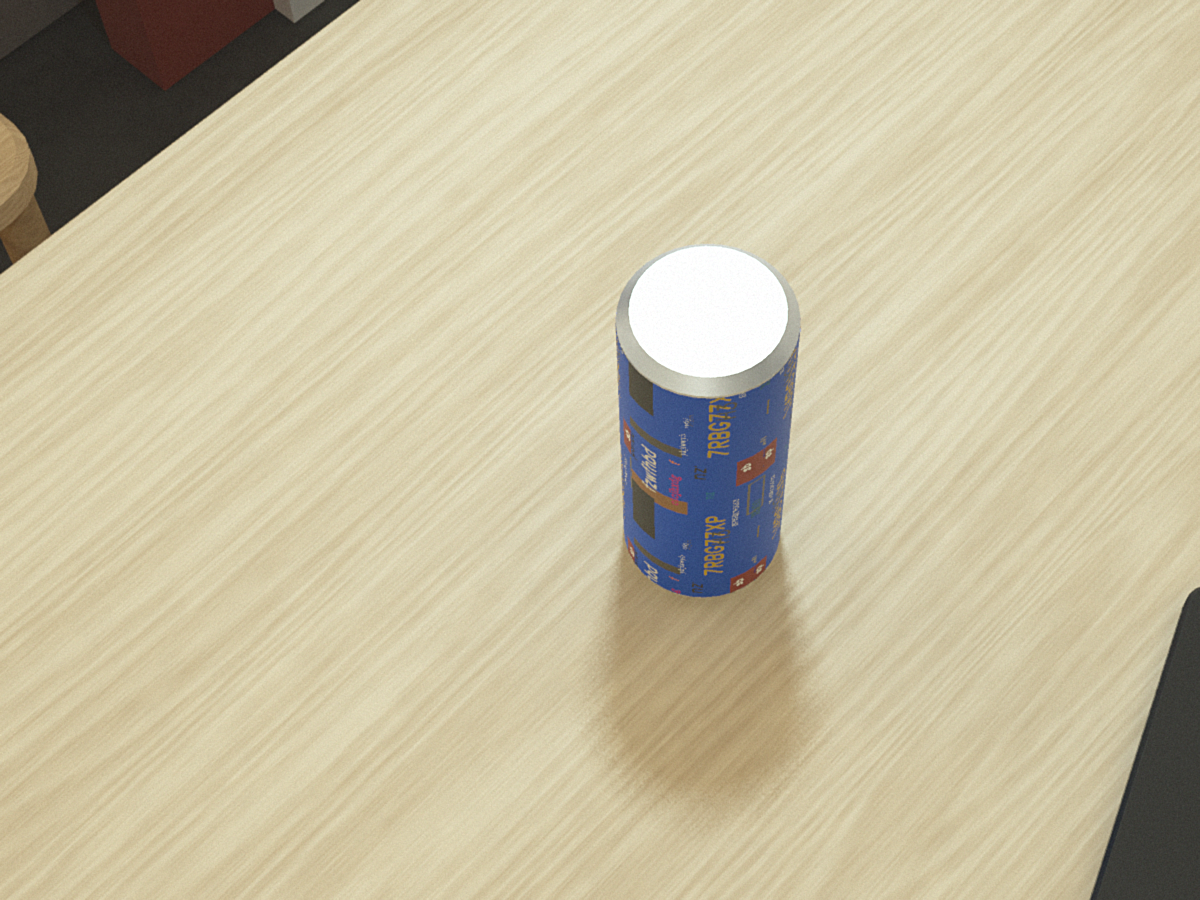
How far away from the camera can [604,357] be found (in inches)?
28.85

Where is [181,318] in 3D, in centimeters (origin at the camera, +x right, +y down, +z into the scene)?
(-15.4, -4.8, 74.7)

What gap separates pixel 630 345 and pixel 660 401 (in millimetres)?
18

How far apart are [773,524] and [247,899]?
20.4 cm

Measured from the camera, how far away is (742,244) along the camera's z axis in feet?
2.482

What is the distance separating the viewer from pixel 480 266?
0.755 metres

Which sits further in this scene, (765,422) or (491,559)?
(491,559)

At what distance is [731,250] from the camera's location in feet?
1.936

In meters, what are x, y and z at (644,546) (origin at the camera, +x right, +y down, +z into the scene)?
(0.015, 0.032, 0.664)

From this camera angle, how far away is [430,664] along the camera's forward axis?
0.673 metres

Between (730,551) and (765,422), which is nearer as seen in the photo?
(765,422)

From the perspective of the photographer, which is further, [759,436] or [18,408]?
[18,408]

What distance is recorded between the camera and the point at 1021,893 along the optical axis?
62.7 centimetres

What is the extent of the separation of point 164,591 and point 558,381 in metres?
0.156

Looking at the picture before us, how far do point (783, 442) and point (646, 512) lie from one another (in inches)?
2.08

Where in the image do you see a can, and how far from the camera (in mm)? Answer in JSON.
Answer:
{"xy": [705, 415], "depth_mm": 578}

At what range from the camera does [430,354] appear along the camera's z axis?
2.413 feet

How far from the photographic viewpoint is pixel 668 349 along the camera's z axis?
57.3 cm
